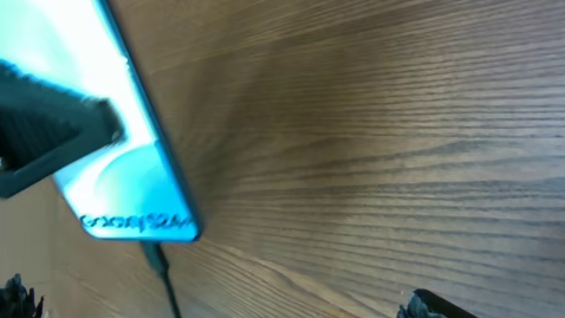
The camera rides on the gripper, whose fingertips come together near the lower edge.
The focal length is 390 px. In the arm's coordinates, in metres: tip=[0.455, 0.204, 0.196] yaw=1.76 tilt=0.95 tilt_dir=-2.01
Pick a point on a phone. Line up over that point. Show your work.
Phone: pixel (24, 4)
Spot straight below the gripper: (483, 244)
Gap right in the picture: about -0.078 m
Gap up in the picture: about 0.098 m
Picture right, in the arm's axes = (cos(yaw), sin(yaw)) = (cos(1.76), sin(1.76)) = (-0.188, 0.982)
Picture up, in the arm's axes = (-sin(yaw), cos(yaw)) = (-0.982, -0.188)
Move = gap right * picture right + gap up * picture up = -0.078 * (-0.188, 0.982) + 0.098 * (-0.982, -0.188) = (-0.082, -0.095) m
New position = tip + move = (0.455, 0.204) + (-0.082, -0.095) = (0.373, 0.109) m
Length of the move = sqrt((-0.082)^2 + (-0.095)^2) = 0.125 m
Lined up already (within 0.02 m)? 0.125 >= 0.02, so no
